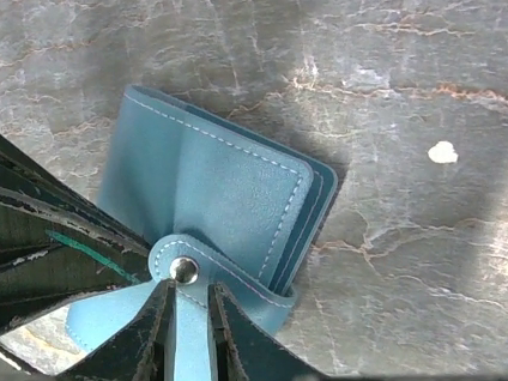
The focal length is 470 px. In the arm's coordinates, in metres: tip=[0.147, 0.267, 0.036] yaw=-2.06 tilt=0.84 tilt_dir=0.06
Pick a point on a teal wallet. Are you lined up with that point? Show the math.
Teal wallet: at (218, 195)
Going straight down, the gripper lands at: (197, 288)
Gap right in the picture ≈ 0.008 m
Gap up in the picture ≈ 0.030 m
Picture right, in the arm's axes = (cos(yaw), sin(yaw)) = (cos(-2.06), sin(-2.06)) = (-0.470, -0.883)
Picture up, in the arm's axes = (-sin(yaw), cos(yaw)) = (0.883, -0.470)
Move = gap right · picture right + gap up · picture up = 0.008 · (-0.470, -0.883) + 0.030 · (0.883, -0.470) = (0.023, -0.021) m
New position = tip + move = (0.147, 0.267) + (0.023, -0.021) = (0.170, 0.246) m
Distance to move = √(0.023² + (-0.021)²) = 0.031 m
Lined up (within 0.02 m)? 0.031 ≥ 0.02, so no
